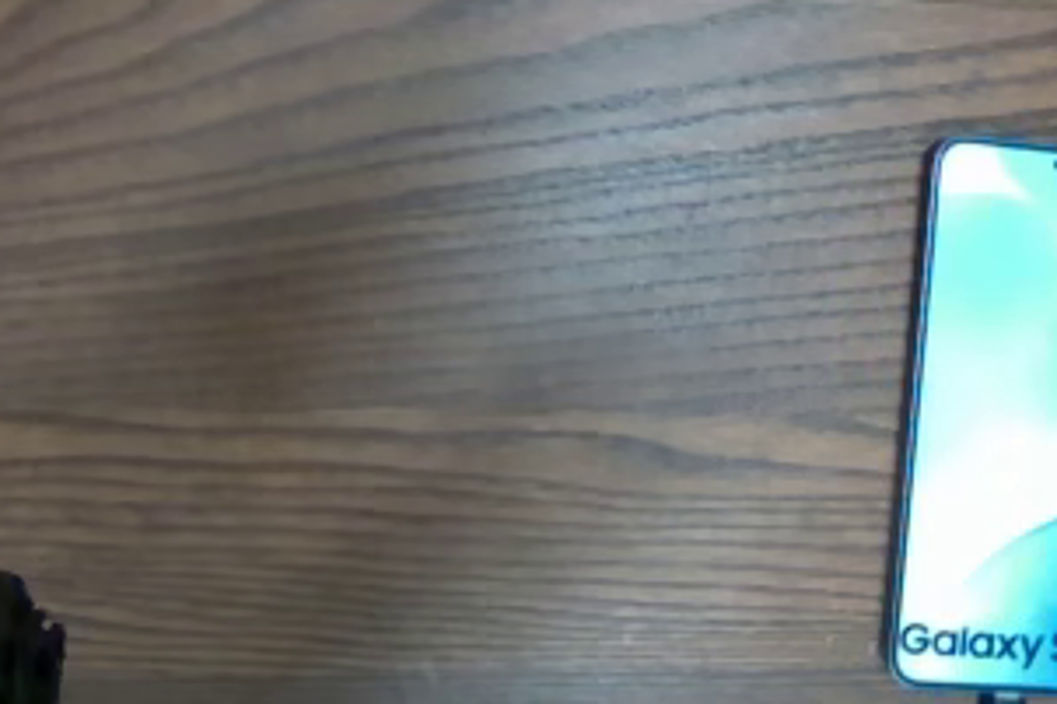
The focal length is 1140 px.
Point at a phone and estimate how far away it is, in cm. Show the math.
Location: (1037, 355)
Edge pixels: (1008, 689), (1056, 148)
Apparent span = √((1056 - 1008)² + (689 - 148)²) = 543 px
Physical span ≈ 15.8 cm
Distance from the camera = focal length · physical span / apparent span = 1140 · 15.8 / 543 = 33.2 cm
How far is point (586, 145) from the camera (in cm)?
32.4
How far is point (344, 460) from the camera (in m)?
0.32
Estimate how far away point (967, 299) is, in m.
0.33
